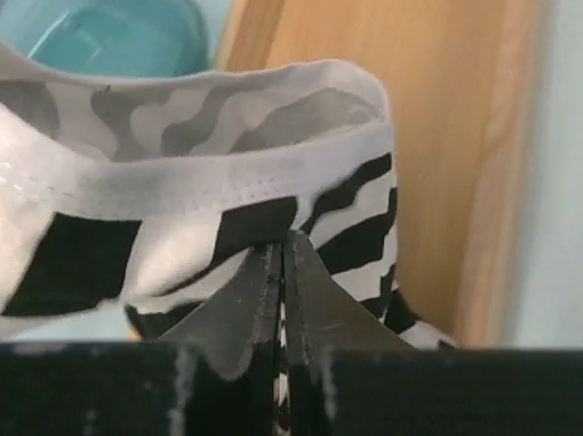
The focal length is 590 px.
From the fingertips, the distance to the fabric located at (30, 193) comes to 0.06 m.
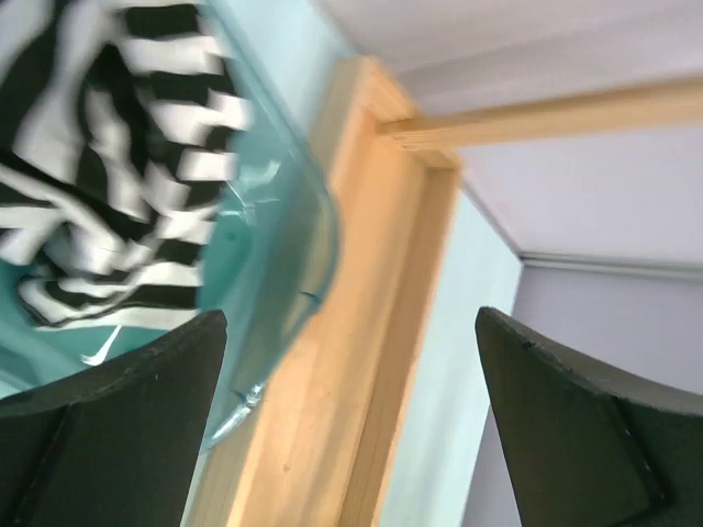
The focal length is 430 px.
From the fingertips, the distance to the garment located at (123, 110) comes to 0.16 m.
